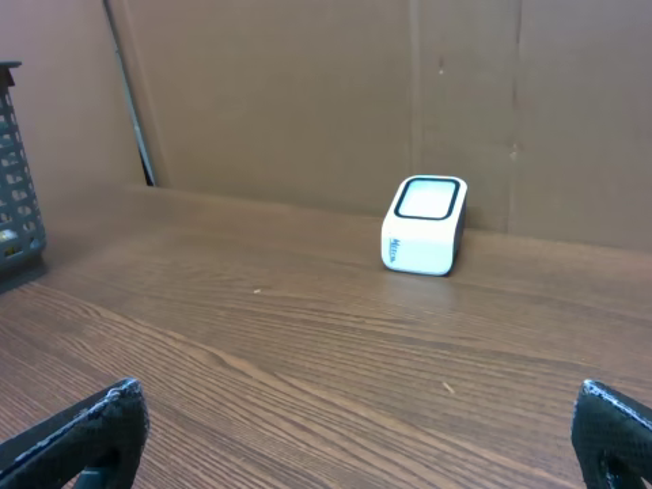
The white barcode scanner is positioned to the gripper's right.
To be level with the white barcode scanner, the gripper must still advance 41 cm.
